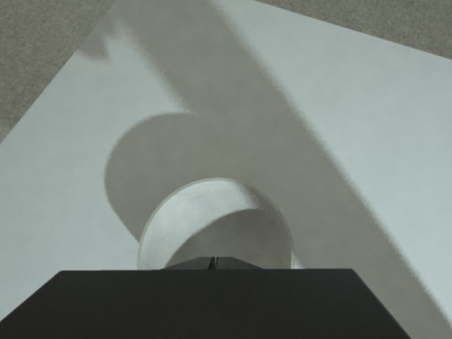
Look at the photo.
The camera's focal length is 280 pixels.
pixel (303, 63) alignment move from the tool axis	104 millimeters to the right; 161 millimeters up
forward end effector travel left to the bowl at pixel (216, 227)	132 millimeters
jaw tip to pixel (440, 157) distance	294 millimeters
left or right from the jaws to pixel (357, 72)	Right
pixel (357, 72) range from camera	356 millimeters
